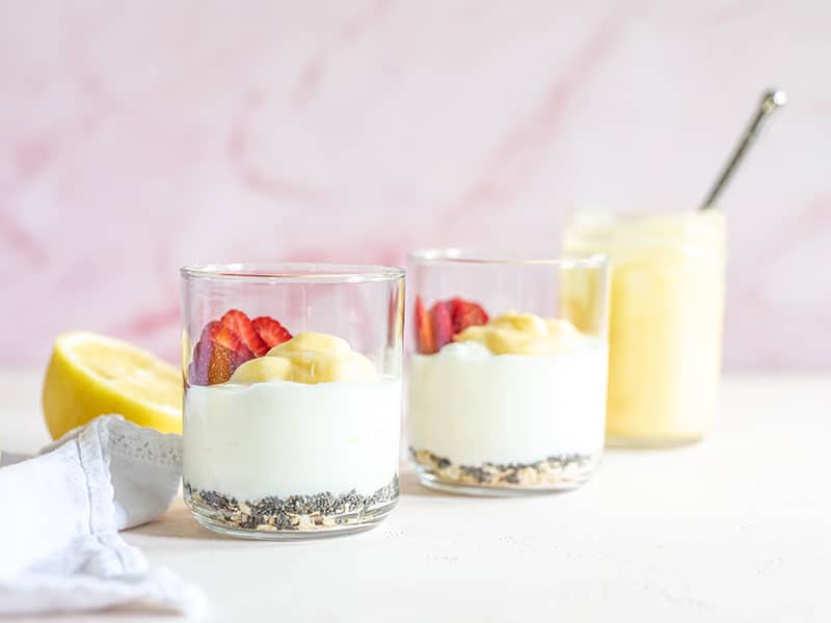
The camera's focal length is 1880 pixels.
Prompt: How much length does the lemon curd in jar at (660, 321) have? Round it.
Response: 0.10m.

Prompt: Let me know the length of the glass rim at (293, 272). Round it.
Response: 0.08m.

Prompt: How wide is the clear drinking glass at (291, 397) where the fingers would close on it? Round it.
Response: 0.07m.

